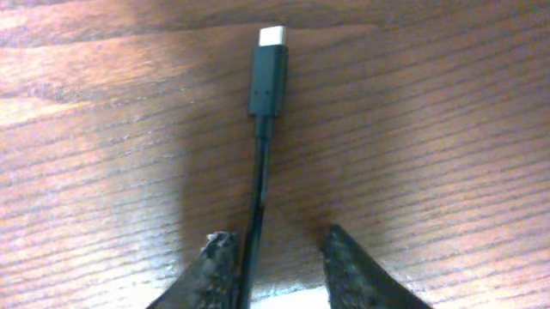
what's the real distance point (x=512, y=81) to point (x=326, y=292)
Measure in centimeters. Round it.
approx. 10 cm
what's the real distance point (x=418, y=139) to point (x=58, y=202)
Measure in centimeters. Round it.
approx. 13 cm
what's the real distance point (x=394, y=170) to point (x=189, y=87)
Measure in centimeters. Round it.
approx. 8 cm
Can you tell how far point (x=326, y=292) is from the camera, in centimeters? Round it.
approx. 10 cm
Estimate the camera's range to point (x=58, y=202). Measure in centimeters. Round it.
approx. 10 cm
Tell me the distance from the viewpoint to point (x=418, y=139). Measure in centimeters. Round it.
approx. 10 cm
